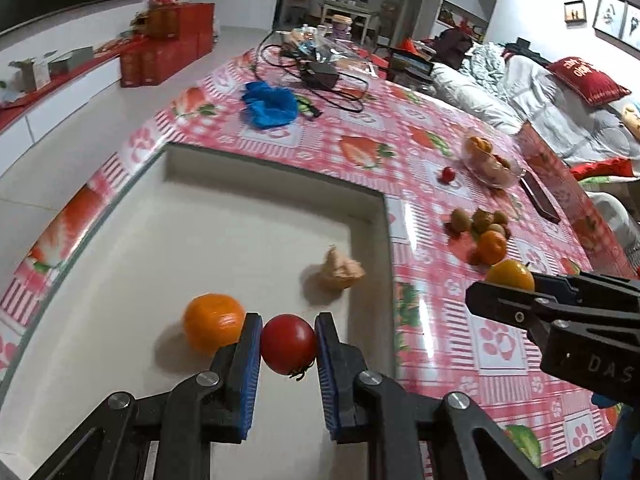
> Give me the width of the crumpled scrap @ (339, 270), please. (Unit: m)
0.026 meters.
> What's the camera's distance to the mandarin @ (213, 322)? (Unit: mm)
145 millimeters.
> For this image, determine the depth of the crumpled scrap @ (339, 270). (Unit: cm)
19.5 centimeters.
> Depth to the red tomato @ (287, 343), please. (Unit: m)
0.103 meters.
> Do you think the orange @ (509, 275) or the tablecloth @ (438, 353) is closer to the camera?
The orange.
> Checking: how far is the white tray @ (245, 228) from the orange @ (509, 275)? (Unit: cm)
19.2 centimeters.
